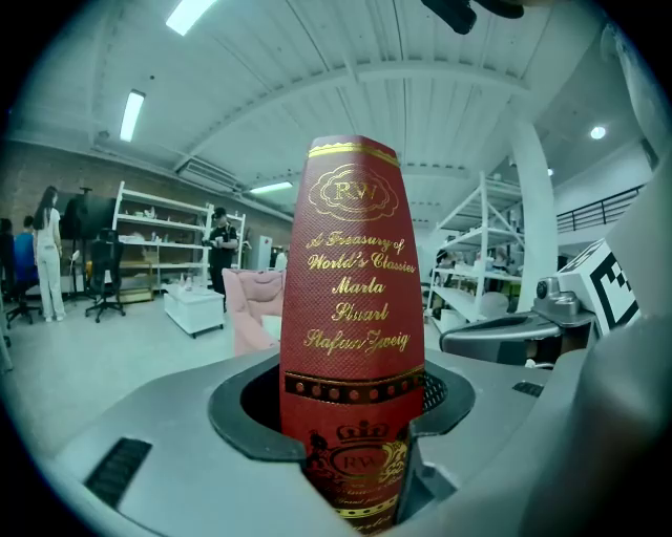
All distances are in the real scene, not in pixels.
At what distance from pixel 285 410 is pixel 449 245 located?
9.003 feet

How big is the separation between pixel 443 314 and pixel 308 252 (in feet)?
8.493

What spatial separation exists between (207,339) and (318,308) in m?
2.004

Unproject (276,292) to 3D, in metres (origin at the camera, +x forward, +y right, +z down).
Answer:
(1.157, -0.469, 0.192)

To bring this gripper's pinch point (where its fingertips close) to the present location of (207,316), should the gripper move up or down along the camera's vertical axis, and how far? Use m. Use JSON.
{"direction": "down", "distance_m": 0.493}

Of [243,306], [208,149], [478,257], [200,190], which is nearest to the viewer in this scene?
[243,306]

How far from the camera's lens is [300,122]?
65.85 inches

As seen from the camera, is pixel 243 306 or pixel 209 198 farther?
pixel 209 198

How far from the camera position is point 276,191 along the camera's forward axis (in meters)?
4.038

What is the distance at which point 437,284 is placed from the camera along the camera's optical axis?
117.94 inches

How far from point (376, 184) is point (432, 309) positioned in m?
3.123

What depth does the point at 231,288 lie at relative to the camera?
824 mm

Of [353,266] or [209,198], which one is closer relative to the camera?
[353,266]

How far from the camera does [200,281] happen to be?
265.2cm

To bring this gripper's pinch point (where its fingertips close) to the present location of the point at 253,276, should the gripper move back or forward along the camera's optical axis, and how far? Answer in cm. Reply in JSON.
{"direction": "forward", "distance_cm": 93.5}

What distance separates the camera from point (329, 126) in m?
1.755

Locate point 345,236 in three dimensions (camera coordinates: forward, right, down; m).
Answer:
(0.073, 0.004, -0.014)

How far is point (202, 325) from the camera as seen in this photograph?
4.424ft

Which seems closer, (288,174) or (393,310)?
(393,310)

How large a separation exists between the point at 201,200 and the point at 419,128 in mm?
4520

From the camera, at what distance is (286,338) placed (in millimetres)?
70

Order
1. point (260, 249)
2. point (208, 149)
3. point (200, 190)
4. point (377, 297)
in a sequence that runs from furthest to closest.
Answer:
point (260, 249) > point (200, 190) > point (208, 149) > point (377, 297)

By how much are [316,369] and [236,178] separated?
4.490 m

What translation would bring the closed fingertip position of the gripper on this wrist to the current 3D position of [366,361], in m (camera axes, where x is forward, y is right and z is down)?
(-0.051, 0.004, -0.015)

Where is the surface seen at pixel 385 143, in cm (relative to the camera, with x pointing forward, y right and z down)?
(197.1, 71.3, -186.3)

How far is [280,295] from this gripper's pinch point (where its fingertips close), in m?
1.175

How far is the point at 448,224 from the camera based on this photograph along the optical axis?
2395mm
